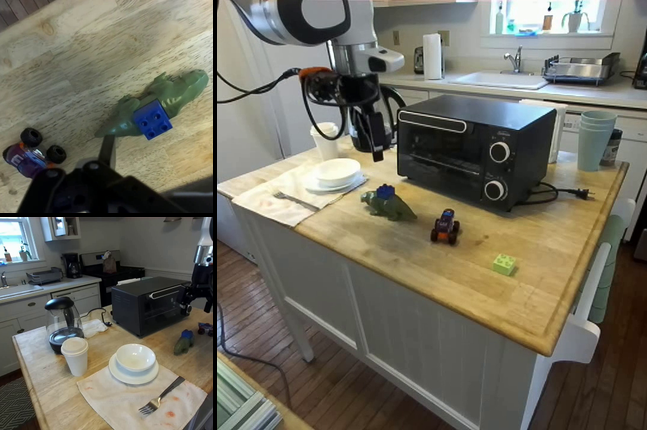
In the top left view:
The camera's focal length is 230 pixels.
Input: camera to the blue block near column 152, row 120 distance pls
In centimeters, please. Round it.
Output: Around 25 centimeters.
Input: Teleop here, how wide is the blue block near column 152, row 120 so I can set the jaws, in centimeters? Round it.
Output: It's about 3 centimeters across.
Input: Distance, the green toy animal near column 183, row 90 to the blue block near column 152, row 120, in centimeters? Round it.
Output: The distance is about 5 centimeters.
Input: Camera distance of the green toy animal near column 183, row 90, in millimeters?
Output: I'd estimate 263 millimeters.
